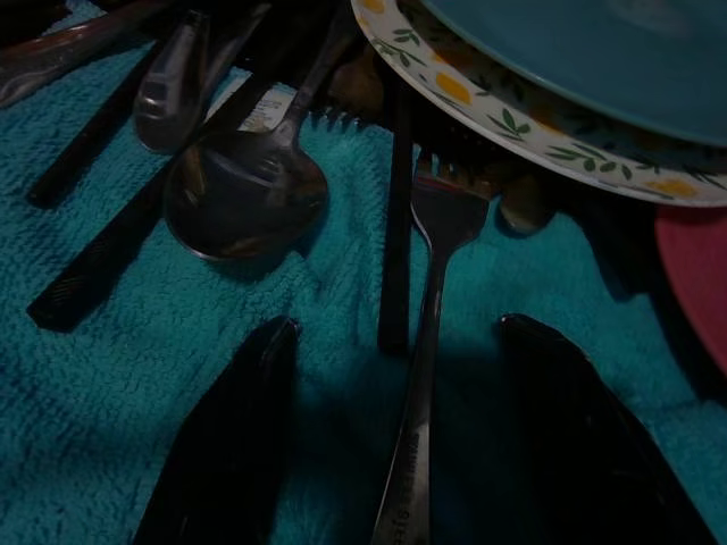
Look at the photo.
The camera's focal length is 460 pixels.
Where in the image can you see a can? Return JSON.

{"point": null}

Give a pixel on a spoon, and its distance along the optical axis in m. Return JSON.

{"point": [244, 199], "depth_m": 0.113}

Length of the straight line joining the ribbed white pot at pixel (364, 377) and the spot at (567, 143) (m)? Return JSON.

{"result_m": null}

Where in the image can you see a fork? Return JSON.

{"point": [437, 260]}

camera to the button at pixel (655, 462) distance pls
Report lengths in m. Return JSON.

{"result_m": null}

